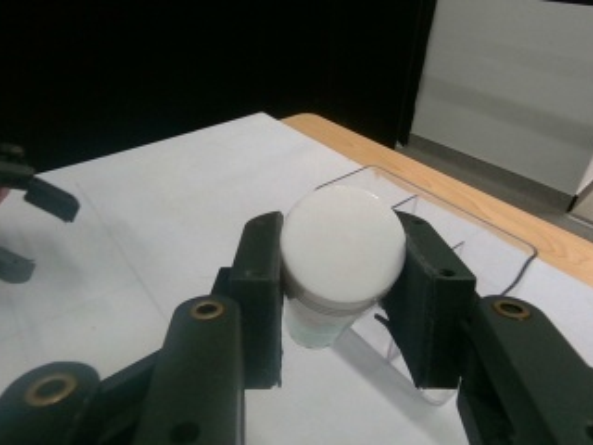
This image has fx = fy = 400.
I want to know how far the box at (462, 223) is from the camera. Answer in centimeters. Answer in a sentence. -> Along the camera's viewing axis, the box at (462, 223) is 25.7 centimeters out.
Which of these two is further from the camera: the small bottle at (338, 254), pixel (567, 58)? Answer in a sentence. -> Out of the small bottle at (338, 254) and pixel (567, 58), the one further from the camera is pixel (567, 58).
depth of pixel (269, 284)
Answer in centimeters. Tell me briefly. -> Pixel (269, 284) sits 7.4 centimeters from the camera.
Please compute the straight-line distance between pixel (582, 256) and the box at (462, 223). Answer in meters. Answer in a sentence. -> Going straight from pixel (582, 256) to the box at (462, 223) covers 0.229 meters.
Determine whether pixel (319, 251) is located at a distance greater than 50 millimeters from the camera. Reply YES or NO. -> YES
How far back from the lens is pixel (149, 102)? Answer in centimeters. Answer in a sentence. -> The estimated depth of pixel (149, 102) from the camera is 95.0 centimeters.
